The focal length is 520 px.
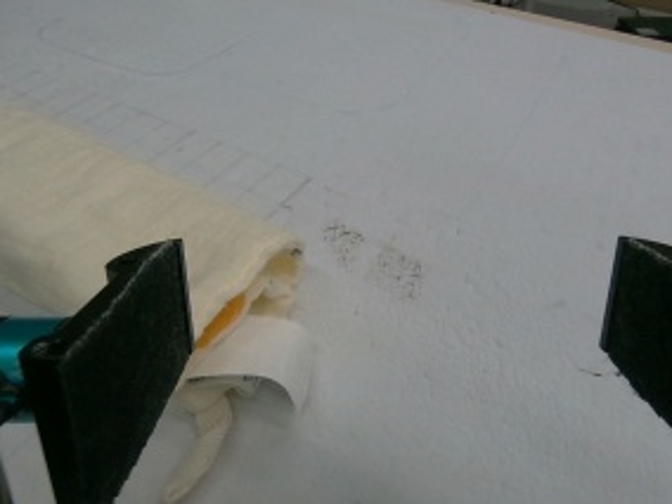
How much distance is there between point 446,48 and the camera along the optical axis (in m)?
0.359

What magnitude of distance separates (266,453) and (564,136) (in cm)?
22.9

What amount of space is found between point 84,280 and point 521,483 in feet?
0.501

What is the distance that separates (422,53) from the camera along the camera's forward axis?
35.2 cm

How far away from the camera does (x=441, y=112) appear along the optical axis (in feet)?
0.972

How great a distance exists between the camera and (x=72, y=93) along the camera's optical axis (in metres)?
0.311

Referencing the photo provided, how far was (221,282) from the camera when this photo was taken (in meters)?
0.165

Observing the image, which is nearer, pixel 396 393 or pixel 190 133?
pixel 396 393

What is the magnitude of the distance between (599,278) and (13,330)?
0.202 meters

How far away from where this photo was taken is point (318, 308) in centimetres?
19.5

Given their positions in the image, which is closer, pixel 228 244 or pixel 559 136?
pixel 228 244

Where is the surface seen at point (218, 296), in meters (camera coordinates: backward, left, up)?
(-0.160, 0.036, -0.014)

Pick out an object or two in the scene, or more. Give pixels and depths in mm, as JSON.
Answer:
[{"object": "white tag", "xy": [256, 358], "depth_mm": 163}]

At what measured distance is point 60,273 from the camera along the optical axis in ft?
0.583

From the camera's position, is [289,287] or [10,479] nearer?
[10,479]

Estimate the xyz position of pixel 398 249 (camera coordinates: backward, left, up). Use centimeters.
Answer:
(-21.7, -2.6, 0.1)

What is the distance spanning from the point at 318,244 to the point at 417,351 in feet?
0.212

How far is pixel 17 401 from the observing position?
6.8 cm
